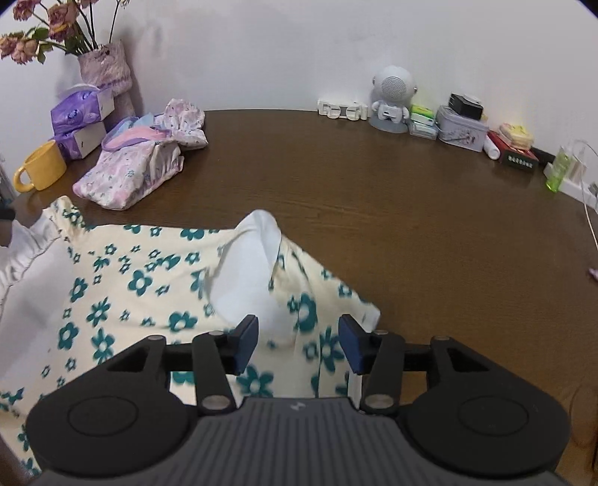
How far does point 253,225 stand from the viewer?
27.6 cm

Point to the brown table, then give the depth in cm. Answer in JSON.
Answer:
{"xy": [373, 194], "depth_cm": 35.3}

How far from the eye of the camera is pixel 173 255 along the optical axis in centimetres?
26.7

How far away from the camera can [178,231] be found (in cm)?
29.3

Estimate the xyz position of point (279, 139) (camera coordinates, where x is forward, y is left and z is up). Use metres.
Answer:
(0.457, 0.035, 0.200)

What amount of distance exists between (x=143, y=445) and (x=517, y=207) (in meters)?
0.511

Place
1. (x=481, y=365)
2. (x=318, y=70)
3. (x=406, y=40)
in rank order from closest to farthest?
(x=481, y=365)
(x=406, y=40)
(x=318, y=70)

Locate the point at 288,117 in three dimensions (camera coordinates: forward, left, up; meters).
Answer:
(0.528, 0.022, 0.281)

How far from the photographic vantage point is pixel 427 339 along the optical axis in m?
0.221

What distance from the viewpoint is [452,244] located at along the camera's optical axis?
296 millimetres

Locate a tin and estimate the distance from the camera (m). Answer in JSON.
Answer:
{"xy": [461, 129], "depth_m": 0.448}

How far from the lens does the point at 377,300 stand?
9.80 inches

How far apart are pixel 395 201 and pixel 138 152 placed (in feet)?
1.172

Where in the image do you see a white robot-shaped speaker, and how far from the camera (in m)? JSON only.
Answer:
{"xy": [390, 99], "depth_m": 0.459}

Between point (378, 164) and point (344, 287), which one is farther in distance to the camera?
point (378, 164)

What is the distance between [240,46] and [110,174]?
0.393 meters

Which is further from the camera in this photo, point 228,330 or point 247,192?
point 247,192

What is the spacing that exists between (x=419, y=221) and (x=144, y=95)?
2.404 feet

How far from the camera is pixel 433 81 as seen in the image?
0.454 m

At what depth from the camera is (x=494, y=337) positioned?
21.6 centimetres
